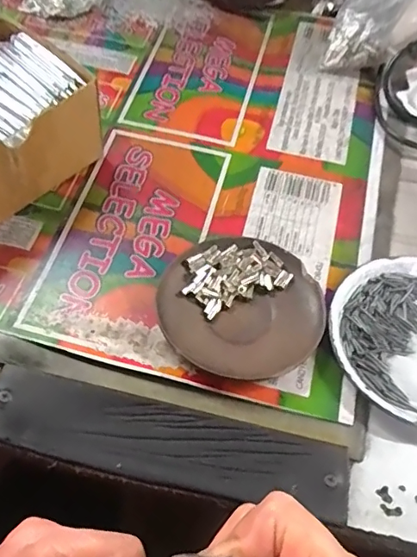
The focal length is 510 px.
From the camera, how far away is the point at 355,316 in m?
0.371

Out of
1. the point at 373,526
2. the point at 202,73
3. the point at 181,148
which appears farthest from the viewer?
the point at 202,73

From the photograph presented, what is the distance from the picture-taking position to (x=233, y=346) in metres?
0.345

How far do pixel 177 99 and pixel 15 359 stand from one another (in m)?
0.300

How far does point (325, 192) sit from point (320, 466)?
238 millimetres

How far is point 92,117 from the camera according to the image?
41.2 cm

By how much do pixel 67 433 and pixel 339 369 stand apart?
18.6 cm

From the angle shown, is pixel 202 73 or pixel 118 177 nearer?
pixel 118 177

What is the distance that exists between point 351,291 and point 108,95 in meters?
0.291

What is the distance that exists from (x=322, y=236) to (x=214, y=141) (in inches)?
5.28

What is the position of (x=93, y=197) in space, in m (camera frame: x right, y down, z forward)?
(-0.095, -0.063, 0.424)

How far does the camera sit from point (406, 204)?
0.456m

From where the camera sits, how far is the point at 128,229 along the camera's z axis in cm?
40.8

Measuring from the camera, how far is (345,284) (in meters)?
0.380

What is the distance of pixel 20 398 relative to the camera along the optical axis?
0.309 m

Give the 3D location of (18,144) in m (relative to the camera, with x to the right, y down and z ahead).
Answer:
(-0.134, -0.091, 0.366)

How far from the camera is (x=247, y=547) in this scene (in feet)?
0.560

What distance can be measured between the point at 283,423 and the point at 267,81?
35.3cm

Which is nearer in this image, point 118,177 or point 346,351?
point 346,351

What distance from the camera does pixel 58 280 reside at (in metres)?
0.371

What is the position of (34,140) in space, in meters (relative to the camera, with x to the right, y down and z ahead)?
(-0.123, -0.095, 0.370)

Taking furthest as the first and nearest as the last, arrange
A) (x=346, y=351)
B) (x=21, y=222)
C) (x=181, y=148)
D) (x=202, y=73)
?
(x=202, y=73) → (x=181, y=148) → (x=21, y=222) → (x=346, y=351)

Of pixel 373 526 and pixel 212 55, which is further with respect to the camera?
pixel 212 55
